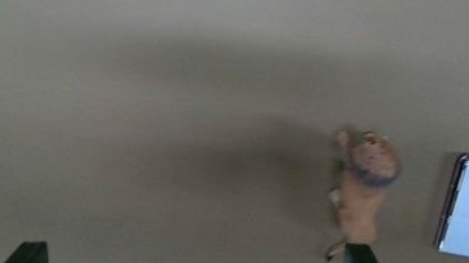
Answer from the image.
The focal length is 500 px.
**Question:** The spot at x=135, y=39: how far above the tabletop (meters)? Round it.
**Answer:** 0.00 meters

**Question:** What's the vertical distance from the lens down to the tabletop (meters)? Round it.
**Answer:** 0.39 meters

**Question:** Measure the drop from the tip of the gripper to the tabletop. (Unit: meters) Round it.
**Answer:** 0.24 meters

